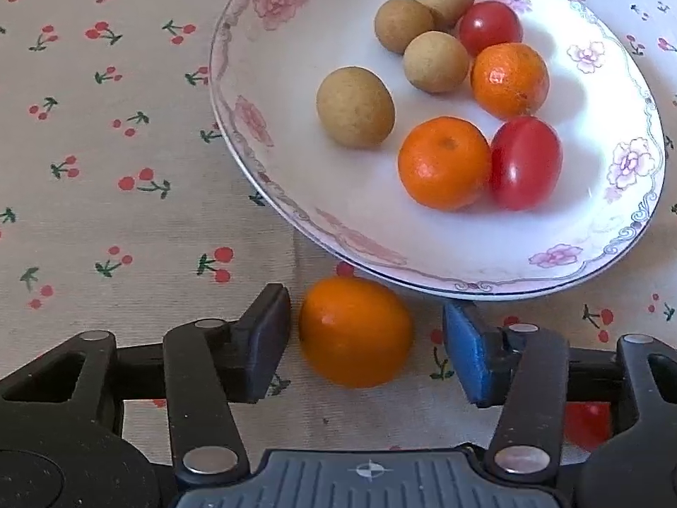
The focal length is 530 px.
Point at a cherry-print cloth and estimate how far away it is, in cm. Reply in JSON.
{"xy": [19, 167], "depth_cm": 17.1}
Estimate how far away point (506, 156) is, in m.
0.183
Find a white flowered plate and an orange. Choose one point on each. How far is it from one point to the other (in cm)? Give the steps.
White flowered plate: at (298, 21), depth ≈ 21.9 cm
Orange: at (357, 330), depth ≈ 14.2 cm
Offset in the image plane ≈ 11.3 cm
Depth offset = 21.9 - 14.2 = 7.7 cm
Distance = √(offset in the image plane² + depth offset²) = √(11.3² + 7.7²) = 13.7 cm
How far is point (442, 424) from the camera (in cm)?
15.8
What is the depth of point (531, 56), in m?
0.206
